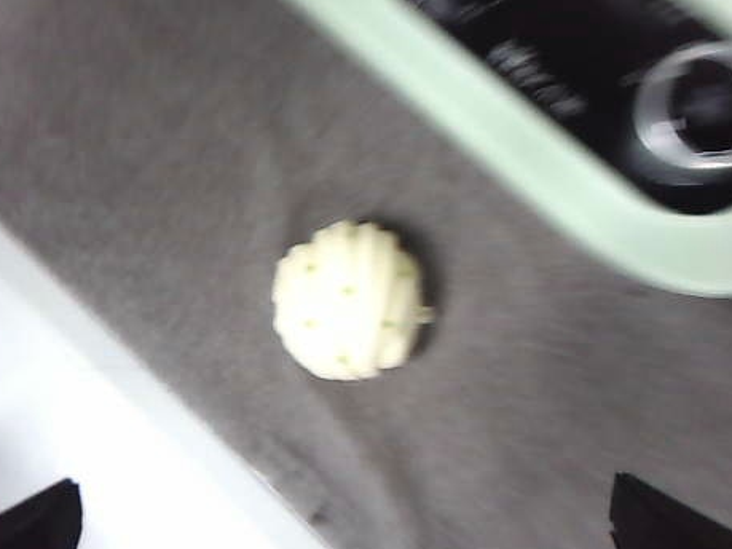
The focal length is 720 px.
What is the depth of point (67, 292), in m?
0.300
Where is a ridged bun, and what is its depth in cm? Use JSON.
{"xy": [350, 300], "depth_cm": 24.7}
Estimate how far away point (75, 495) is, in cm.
12.2
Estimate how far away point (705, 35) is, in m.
0.198
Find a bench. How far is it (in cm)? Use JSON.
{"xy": [112, 157], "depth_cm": 29.5}
